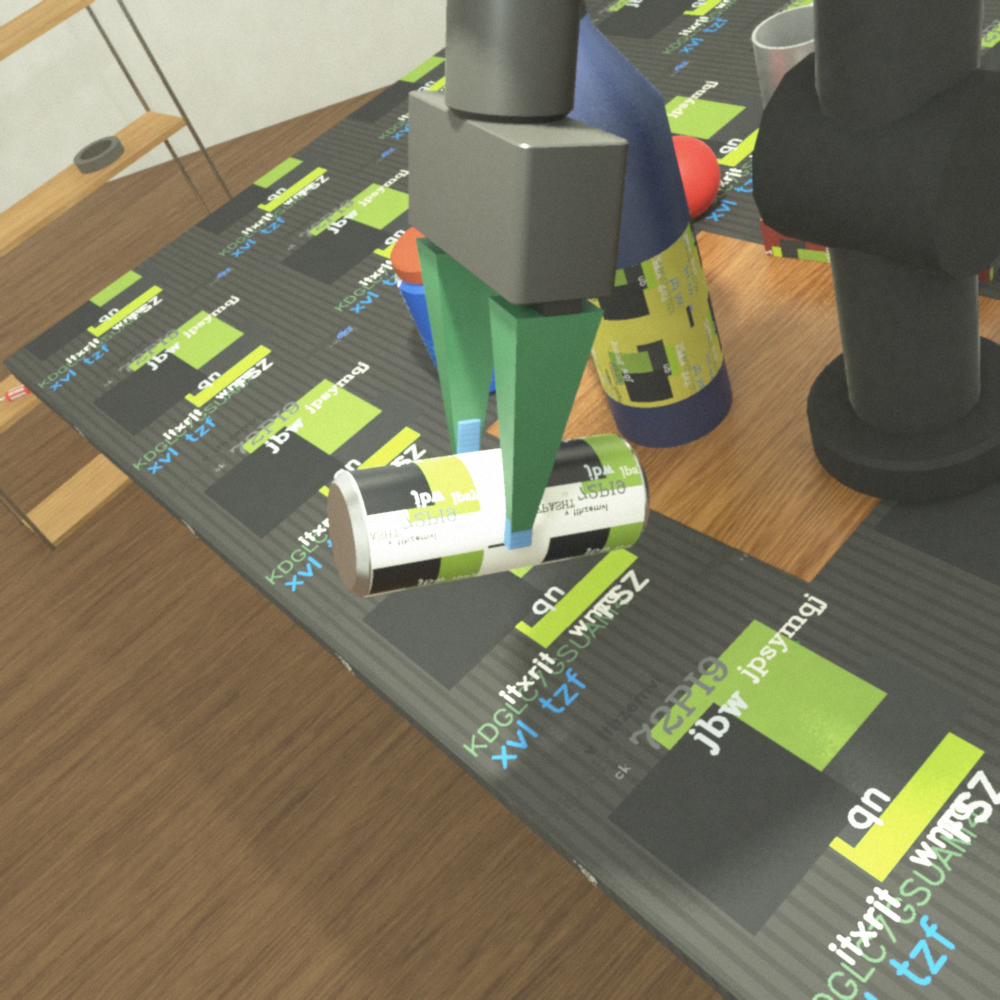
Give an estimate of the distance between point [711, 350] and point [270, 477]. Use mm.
382
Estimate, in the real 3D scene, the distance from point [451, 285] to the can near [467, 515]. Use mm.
96
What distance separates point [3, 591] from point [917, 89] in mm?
2352
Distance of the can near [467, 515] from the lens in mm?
446
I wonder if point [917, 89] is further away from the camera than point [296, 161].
nope
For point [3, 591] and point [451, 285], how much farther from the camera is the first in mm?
1981
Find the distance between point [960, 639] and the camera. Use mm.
600
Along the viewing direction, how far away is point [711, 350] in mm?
739
